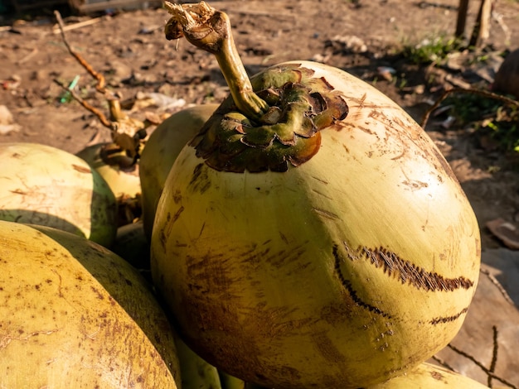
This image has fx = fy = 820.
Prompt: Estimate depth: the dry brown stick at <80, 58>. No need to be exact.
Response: 81 cm

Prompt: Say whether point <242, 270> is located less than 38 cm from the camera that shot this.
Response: nope

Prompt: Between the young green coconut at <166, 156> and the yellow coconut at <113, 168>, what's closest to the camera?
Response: the young green coconut

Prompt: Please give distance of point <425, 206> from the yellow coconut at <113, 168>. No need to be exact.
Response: 42 cm

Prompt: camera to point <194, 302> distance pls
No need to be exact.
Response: 57 cm

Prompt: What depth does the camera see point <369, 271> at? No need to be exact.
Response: 54 cm

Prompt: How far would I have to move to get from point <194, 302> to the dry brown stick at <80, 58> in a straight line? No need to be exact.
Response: 34 cm

